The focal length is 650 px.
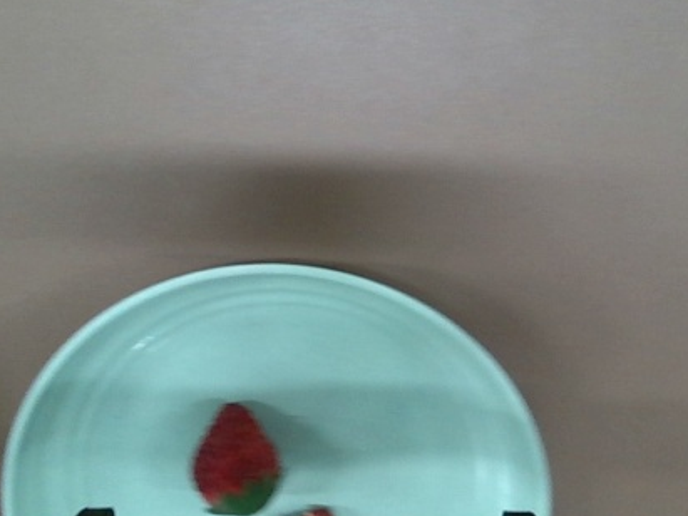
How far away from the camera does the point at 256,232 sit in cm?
23.3

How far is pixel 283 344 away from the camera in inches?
9.37

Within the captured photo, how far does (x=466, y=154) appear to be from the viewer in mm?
226

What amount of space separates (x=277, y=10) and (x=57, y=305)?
0.131 m

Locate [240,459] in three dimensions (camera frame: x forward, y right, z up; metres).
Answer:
(0.226, -0.036, -0.071)

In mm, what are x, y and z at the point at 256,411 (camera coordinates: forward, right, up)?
(246, -33, -58)

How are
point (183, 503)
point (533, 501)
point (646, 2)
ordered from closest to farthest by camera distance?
point (646, 2)
point (533, 501)
point (183, 503)

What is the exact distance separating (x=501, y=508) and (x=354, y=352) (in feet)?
0.275

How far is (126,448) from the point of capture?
0.248 metres

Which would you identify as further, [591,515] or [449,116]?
[591,515]

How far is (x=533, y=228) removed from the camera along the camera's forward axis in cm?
23.2

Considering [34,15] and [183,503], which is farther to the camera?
[183,503]

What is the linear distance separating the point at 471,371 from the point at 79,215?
0.149 m

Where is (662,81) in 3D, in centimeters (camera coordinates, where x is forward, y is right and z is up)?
(21.9, 10.8, 6.0)

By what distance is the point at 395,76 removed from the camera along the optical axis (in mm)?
219

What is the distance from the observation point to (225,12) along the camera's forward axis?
21.5cm

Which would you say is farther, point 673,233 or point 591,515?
point 591,515

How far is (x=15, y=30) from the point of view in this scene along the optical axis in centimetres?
21.6

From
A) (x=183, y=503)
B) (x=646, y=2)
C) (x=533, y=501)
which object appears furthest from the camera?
(x=183, y=503)

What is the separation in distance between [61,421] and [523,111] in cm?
19.7

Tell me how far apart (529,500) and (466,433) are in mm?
33

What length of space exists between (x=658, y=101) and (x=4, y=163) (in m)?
0.227

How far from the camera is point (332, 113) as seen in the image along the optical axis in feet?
0.729
